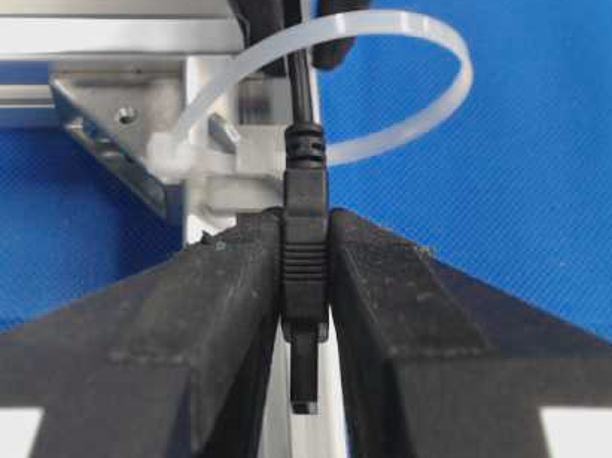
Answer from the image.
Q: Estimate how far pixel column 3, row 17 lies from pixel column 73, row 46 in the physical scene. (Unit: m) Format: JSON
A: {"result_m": 0.020}
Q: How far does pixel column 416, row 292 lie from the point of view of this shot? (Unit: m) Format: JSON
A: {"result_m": 0.100}
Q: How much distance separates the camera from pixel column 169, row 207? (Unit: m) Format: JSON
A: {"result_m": 0.208}
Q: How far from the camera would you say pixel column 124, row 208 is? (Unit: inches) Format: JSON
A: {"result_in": 8.7}
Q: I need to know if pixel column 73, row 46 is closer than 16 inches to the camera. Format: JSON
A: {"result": true}
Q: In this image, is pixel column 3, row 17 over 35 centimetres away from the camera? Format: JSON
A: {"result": false}
